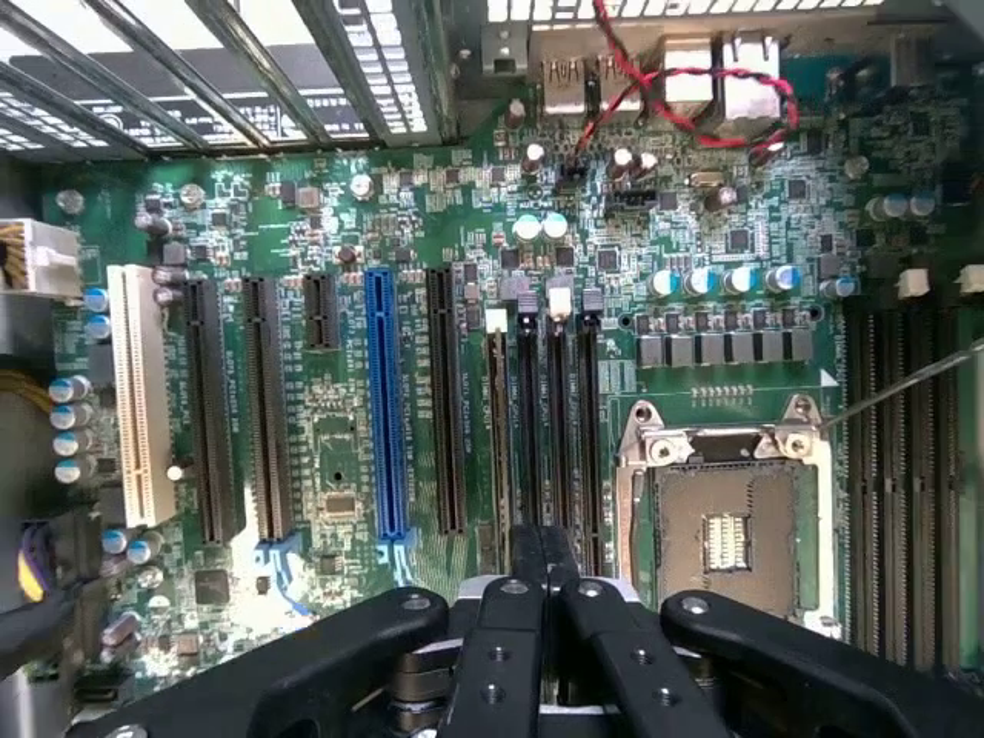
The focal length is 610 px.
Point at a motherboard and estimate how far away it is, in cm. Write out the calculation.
Position in the image: (363, 362)
Edge pixels: (92, 388), (928, 362)
Size in the image = √((928 - 92)² + (388 - 362)²) = 836 px
True size ≈ 29.2 cm
Depth = focal length · true size / size in the image = 610 · 29.2 / 836 = 21.3 cm
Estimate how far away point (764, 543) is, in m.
0.213
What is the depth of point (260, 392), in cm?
20.6
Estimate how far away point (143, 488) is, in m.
0.197
